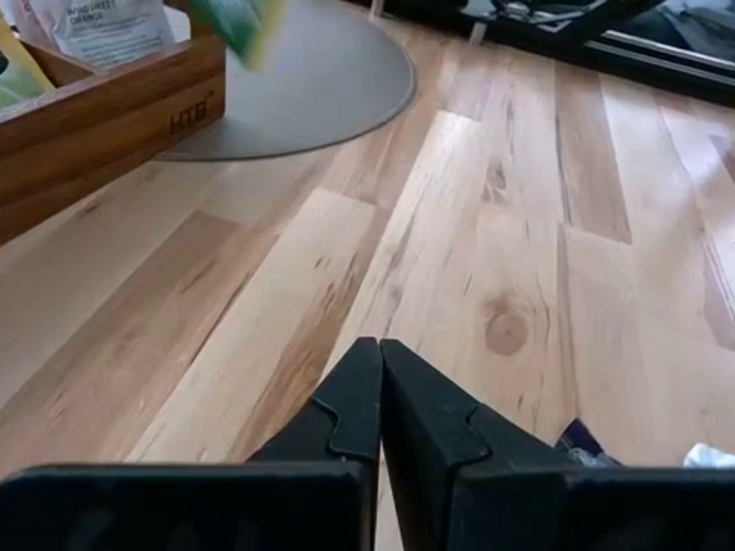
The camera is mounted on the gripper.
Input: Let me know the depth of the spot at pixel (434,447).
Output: The depth is 6.6cm.
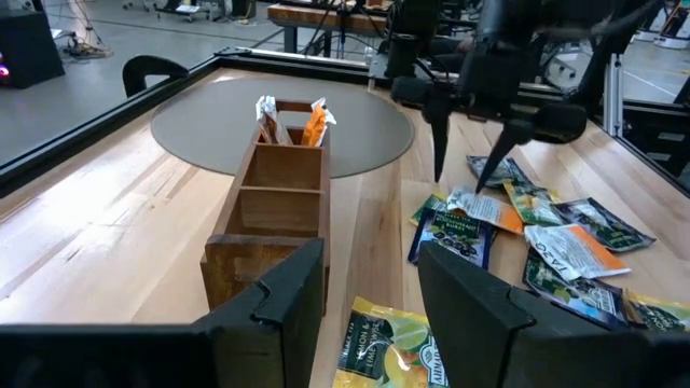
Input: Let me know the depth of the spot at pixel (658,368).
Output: The depth is 3.6cm.
